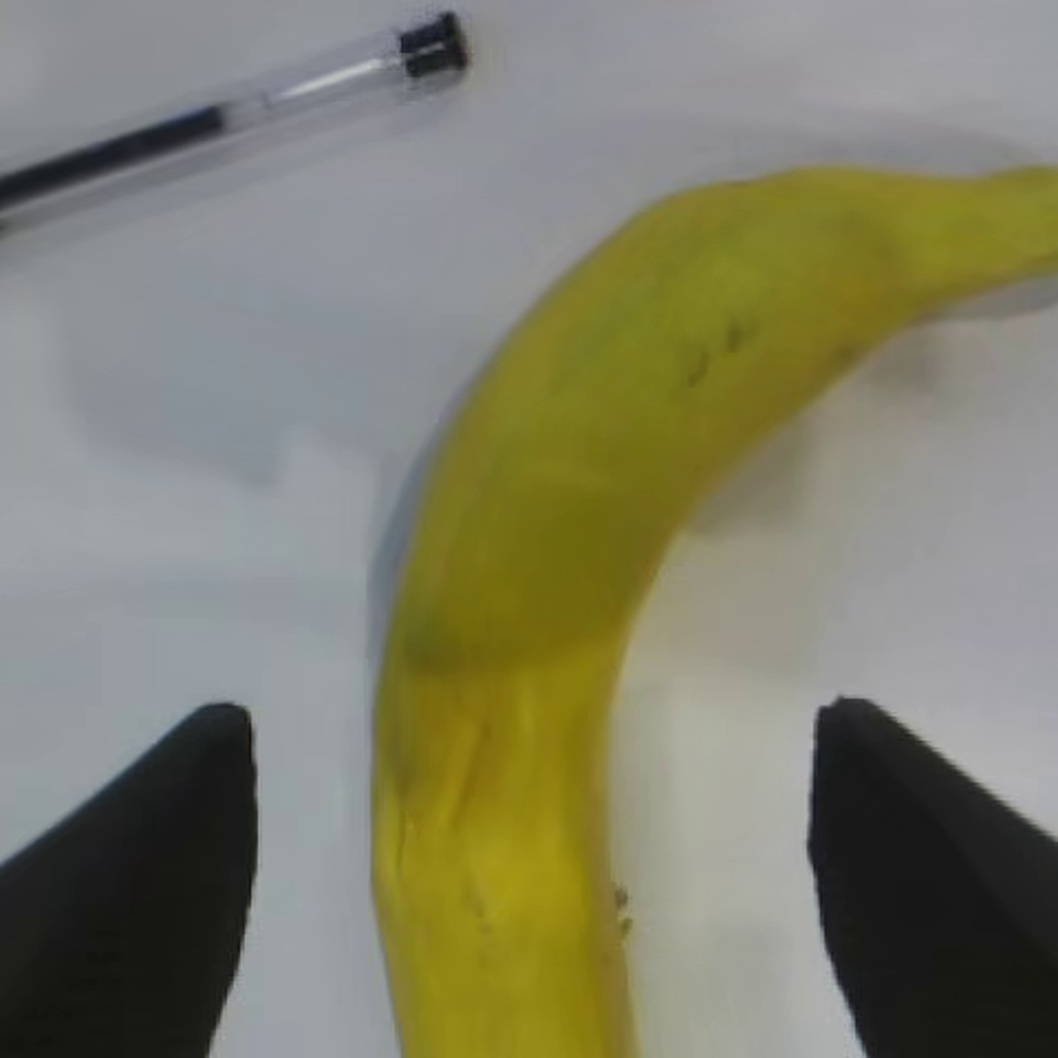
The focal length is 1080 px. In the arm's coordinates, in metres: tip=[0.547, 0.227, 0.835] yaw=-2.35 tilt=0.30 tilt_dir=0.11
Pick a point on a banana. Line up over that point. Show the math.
Banana: at (574, 532)
Spot straight below the gripper: (565, 708)
Error right in the picture ~ 0.001 m
Error up in the picture ~ 0.023 m
Picture right, in the arm's axes = (cos(yaw), sin(yaw)) = (cos(-2.35), sin(-2.35)) = (-0.703, -0.711)
Picture up, in the arm's axes = (-sin(yaw), cos(yaw)) = (0.711, -0.703)
Move = error right * picture right + error up * picture up = 0.001 * (-0.703, -0.711) + 0.023 * (0.711, -0.703) = (0.016, -0.017) m
New position = tip + move = (0.547, 0.227) + (0.016, -0.017) = (0.563, 0.210) m
Length of the move = sqrt(0.016**2 + (-0.017)**2) = 0.023 m
Lined up to begin with (within 0.02 m)? 0.023 >= 0.02, so no
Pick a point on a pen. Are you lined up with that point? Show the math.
Pen: at (133, 142)
Spot straight below the gripper: (565, 708)
Error right in the picture ~ -0.078 m
Error up in the picture ~ 0.076 m
Picture right, in the arm's axes = (cos(yaw), sin(yaw)) = (cos(-2.35), sin(-2.35)) = (-0.703, -0.711)
Picture up, in the arm's axes = (-sin(yaw), cos(yaw)) = (0.711, -0.703)
Move = error right * picture right + error up * picture up = -0.078 * (-0.703, -0.711) + 0.076 * (0.711, -0.703) = (0.109, 0.002) m
New position = tip + move = (0.547, 0.227) + (0.109, 0.002) = (0.656, 0.229) m
Length of the move = sqrt(0.109**2 + 0.002**2) = 0.109 m
Lined up (within 0.02 m)? 0.109 >= 0.02, so no
